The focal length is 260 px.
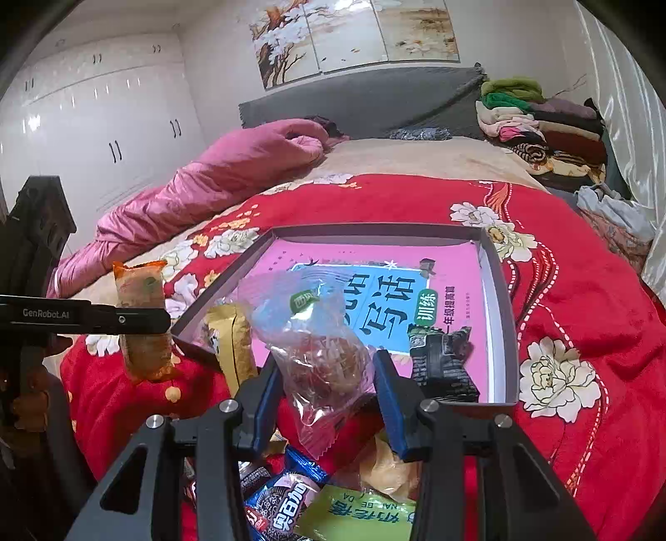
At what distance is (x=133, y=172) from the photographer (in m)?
1.641

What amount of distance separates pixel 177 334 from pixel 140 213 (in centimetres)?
62.2

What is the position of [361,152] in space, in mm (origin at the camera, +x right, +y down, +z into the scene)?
(150, -679, 1113)

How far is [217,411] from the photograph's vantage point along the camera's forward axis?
0.235 ft

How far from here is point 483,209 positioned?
381 millimetres

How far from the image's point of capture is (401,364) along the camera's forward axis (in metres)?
0.183

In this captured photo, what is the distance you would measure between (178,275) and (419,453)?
40.7 centimetres

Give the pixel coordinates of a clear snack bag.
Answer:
(321, 354)

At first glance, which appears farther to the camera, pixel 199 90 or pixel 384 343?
pixel 199 90

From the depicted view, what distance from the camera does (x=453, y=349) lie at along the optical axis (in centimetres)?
14.9

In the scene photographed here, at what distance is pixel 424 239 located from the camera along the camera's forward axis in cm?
29.9

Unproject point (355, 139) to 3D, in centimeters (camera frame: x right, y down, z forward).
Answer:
(19.6, -119.0, 175.1)

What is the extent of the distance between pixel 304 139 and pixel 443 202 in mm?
947

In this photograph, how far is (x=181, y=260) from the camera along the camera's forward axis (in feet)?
1.323

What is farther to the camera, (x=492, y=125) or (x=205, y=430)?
(x=492, y=125)

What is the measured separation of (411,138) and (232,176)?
1292mm

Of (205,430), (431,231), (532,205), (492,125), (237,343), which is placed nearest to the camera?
(205,430)

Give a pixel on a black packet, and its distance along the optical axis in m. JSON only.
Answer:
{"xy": [443, 366], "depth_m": 0.144}

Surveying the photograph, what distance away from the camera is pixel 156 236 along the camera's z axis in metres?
0.639
